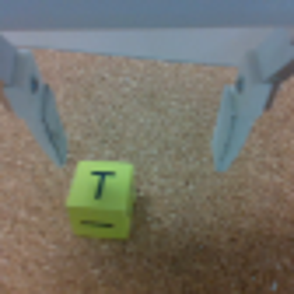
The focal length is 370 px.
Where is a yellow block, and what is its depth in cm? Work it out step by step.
Position in the image: (106, 197)
Edge pixels: (101, 162), (101, 236)
Size in the image = 236 − 162 = 74 px
Actual size ≈ 4.5 cm
Distance from the camera = focal length × actual size / size in the image = 370 × 4.5 / 74 = 22.5 cm
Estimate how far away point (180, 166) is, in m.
0.271
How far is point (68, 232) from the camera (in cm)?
23.4
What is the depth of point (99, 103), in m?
0.317
